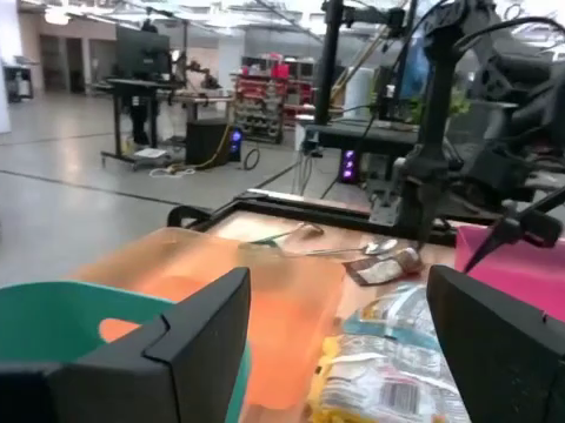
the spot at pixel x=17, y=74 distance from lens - 6.21 m
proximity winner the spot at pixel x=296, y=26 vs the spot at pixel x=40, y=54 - The spot at pixel x=296, y=26
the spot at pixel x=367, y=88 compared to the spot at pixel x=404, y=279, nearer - The spot at pixel x=404, y=279
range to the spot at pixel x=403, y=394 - 0.29 m
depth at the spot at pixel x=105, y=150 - 5.27 m
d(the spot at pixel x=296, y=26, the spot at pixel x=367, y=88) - 4.28 m
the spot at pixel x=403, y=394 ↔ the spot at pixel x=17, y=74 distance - 7.64 m
